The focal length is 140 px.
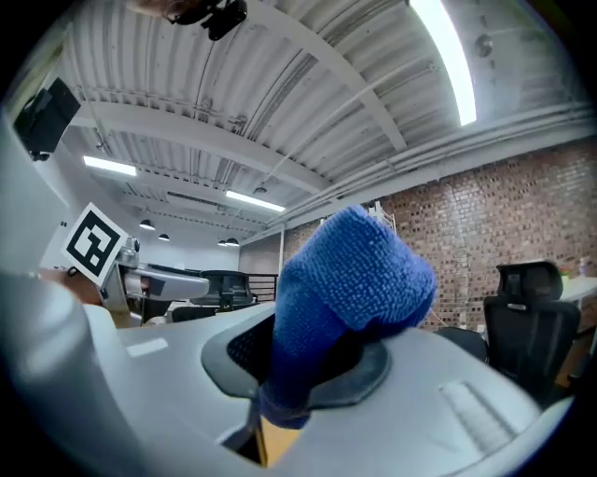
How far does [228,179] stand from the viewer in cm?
267.5

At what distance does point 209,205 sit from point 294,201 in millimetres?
2210

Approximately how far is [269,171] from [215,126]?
1013mm

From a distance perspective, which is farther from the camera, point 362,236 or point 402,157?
point 402,157

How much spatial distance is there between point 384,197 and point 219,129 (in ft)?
8.751

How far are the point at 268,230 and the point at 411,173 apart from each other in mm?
4087

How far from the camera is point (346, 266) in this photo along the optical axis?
62 mm

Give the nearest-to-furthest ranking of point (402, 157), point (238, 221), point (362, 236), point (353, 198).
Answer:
1. point (362, 236)
2. point (402, 157)
3. point (353, 198)
4. point (238, 221)

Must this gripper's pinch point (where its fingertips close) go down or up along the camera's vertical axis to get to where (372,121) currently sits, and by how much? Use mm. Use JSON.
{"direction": "up", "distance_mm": 1448}

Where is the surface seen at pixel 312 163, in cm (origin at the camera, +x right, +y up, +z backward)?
(20.4, 121.4, -226.4)

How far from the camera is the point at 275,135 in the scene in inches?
67.72

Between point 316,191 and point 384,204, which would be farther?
point 316,191

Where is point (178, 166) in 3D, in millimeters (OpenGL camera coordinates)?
(-2414, 1352, -2125)

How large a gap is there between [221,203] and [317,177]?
8.053 feet

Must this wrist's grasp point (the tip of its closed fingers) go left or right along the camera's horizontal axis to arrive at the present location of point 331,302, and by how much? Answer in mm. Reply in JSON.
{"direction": "right", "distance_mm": 21}

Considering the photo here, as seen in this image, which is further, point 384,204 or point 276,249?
point 276,249

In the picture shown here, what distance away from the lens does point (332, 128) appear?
1551 millimetres

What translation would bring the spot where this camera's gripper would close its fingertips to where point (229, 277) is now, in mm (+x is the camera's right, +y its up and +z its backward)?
(-360, -172, -570)

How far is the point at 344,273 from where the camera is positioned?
0.061 metres

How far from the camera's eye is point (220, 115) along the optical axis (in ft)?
4.352

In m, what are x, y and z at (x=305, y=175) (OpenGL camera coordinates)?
(0.092, 1.008, -2.315)

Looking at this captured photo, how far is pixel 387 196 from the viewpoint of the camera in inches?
80.41

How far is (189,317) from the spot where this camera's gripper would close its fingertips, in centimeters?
77.2

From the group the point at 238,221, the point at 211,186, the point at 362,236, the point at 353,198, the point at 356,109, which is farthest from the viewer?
the point at 238,221

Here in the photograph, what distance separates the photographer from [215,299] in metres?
0.607

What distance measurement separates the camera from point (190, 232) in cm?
370.7

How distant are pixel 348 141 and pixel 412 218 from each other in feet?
4.695
